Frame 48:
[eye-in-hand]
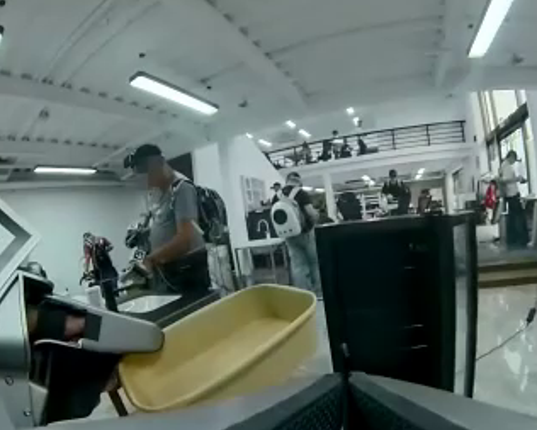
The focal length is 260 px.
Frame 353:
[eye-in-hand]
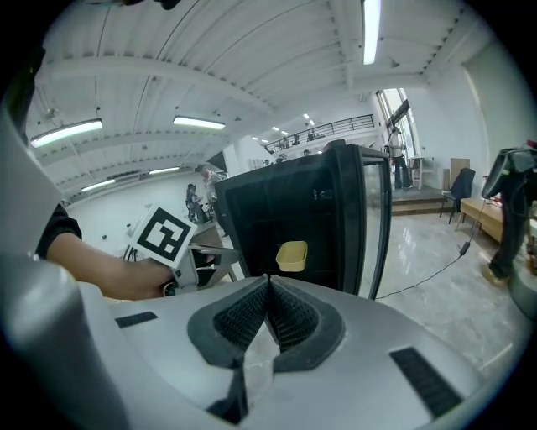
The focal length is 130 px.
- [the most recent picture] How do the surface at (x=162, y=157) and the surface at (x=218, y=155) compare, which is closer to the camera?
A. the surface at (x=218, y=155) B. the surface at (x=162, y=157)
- B
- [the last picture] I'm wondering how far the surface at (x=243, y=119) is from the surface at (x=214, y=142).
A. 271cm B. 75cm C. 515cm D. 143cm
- D
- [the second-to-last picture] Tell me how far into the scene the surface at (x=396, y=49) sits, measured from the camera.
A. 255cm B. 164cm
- A
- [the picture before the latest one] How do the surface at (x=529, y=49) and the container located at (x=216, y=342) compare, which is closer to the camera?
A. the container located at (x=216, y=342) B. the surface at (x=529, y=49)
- A
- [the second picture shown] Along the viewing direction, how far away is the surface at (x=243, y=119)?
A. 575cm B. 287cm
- B
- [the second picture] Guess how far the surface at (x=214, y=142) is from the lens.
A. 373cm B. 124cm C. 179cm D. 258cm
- A
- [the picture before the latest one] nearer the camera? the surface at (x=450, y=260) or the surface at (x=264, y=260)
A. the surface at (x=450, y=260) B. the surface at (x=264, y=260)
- A
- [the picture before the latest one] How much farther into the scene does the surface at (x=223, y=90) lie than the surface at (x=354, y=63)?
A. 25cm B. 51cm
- B
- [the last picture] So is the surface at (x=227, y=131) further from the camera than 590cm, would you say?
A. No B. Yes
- A
